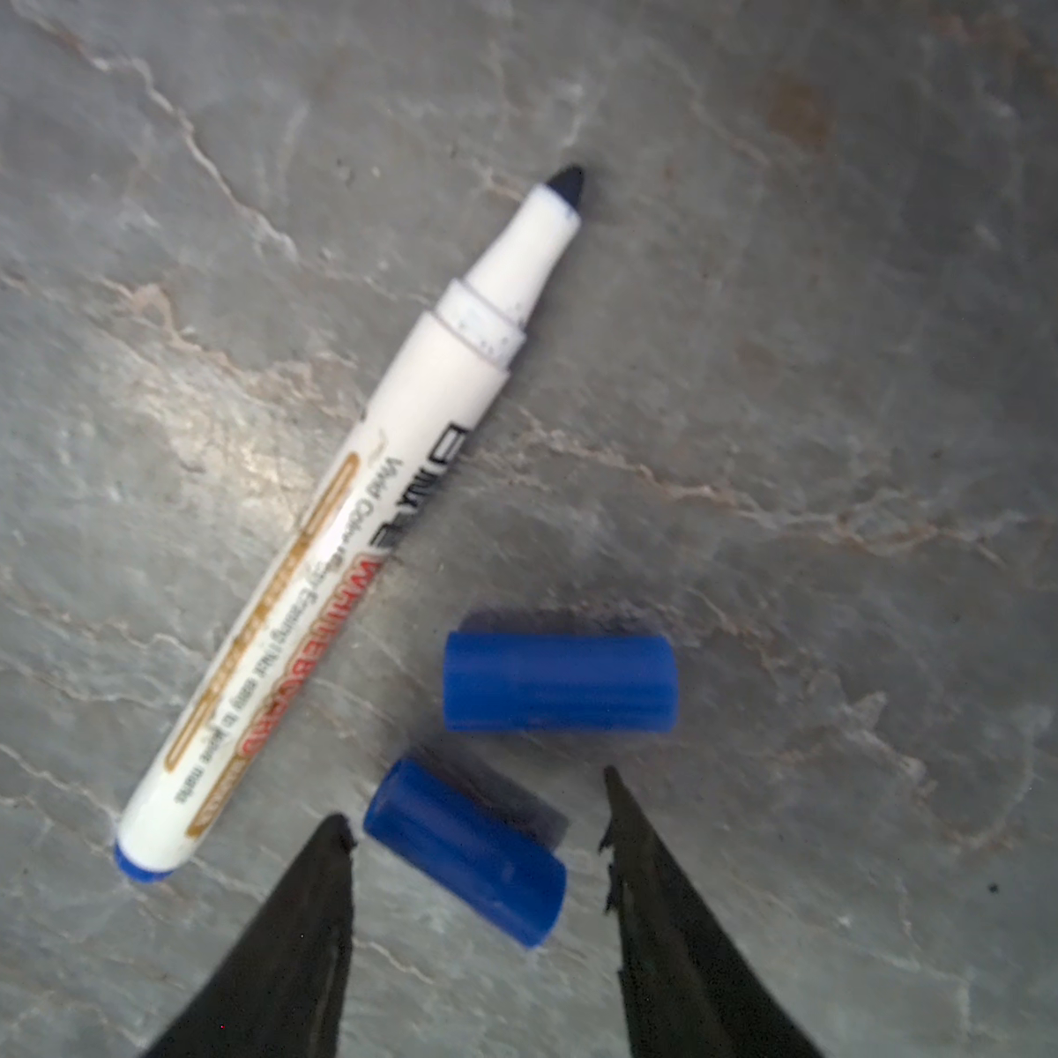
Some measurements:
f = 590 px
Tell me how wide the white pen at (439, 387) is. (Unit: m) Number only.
0.013
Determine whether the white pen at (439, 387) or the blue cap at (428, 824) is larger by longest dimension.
white pen
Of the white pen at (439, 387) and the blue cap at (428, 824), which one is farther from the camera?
blue cap
